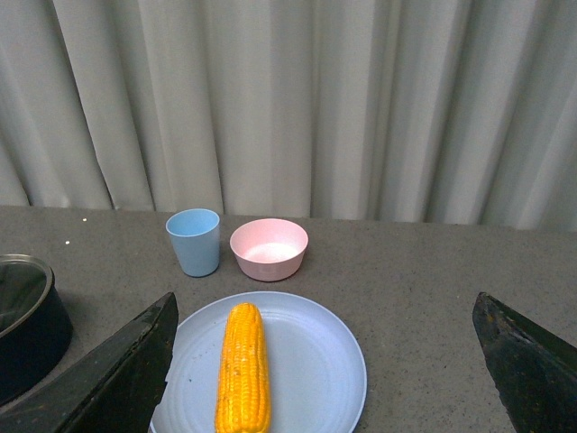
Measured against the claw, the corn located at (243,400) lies left.
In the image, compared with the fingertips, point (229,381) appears lower.
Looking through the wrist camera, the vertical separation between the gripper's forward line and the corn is 22.7 centimeters down.
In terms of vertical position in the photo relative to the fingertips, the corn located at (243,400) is further down.
